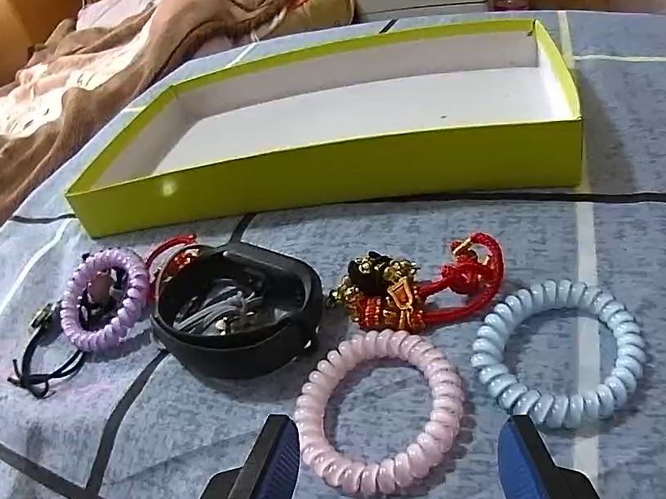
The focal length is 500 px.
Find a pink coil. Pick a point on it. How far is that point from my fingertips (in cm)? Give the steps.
Where the fingertips would meet: pixel (398, 441), depth: about 12.9 cm
Pink coil: pixel (395, 474), depth: about 12.9 cm
Ahead = object depth - fingertip depth = 12.9 - 12.9 = 0.0 cm
Right of the fingertips: about -0.1 cm
Down from the fingertips: about 0.9 cm
Straight-line distance = sqrt(ahead^2 + right^2 + down^2) = sqrt(0.0^2 + (-0.1)^2 + 0.9^2) = 0.9 cm
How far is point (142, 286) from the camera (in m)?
0.195
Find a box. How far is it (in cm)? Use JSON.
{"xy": [445, 108], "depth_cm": 27.0}
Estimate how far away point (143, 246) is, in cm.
24.2
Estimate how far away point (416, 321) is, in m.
0.168
